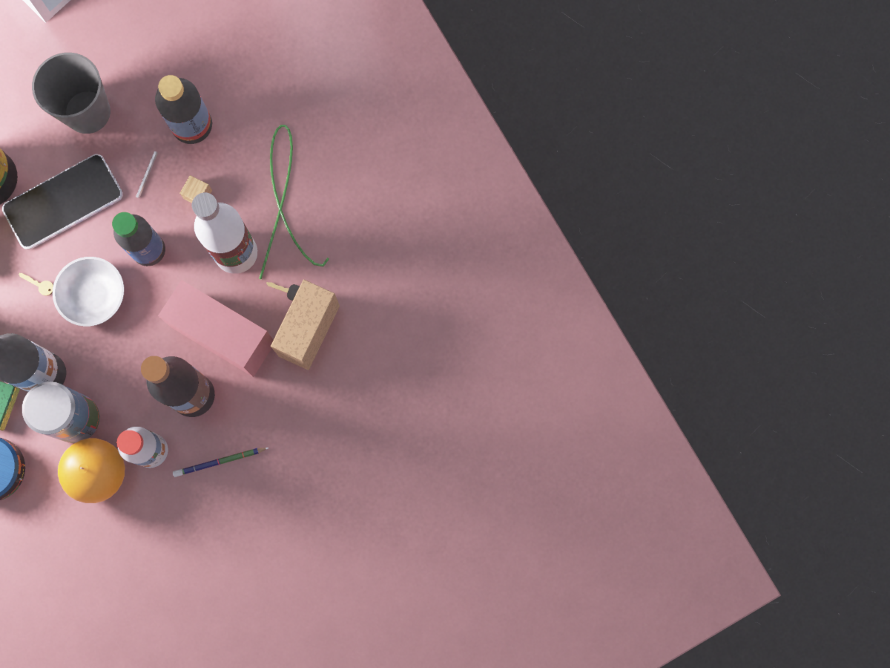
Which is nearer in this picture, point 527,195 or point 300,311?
point 300,311

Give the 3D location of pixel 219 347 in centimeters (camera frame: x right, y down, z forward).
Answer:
(-29.0, 1.8, 159.8)

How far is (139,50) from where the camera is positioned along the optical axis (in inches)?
69.36

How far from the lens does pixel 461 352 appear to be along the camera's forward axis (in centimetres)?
168.4

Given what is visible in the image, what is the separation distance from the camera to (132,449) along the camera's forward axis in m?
1.542

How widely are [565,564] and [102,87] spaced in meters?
0.883

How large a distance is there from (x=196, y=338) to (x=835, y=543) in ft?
4.412

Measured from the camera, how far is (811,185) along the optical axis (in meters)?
2.467

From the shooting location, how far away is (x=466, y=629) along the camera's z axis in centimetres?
161.8

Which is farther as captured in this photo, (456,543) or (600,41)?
(600,41)

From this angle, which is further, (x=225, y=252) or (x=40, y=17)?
(x=40, y=17)

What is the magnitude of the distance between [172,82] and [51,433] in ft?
1.549

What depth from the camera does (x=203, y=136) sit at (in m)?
1.727

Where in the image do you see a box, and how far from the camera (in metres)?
(305,324), 1.606 metres

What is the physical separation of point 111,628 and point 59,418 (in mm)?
291

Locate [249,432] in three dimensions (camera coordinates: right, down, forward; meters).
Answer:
(-0.261, 0.131, 1.664)

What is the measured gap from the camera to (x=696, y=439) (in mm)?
2375

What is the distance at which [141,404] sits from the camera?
1670mm
